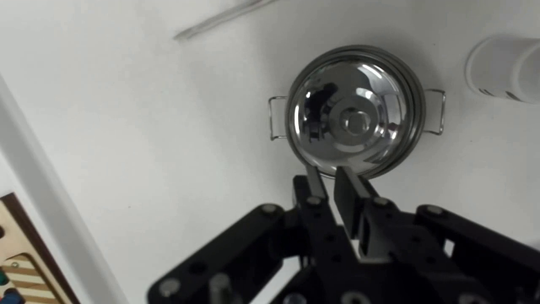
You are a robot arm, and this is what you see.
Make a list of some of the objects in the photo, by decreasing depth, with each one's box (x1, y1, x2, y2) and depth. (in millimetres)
1. clear plastic stick: [173, 0, 277, 40], 248 mm
2. silver metal pot: [268, 46, 446, 178], 213 mm
3. white cup: [465, 36, 540, 104], 201 mm

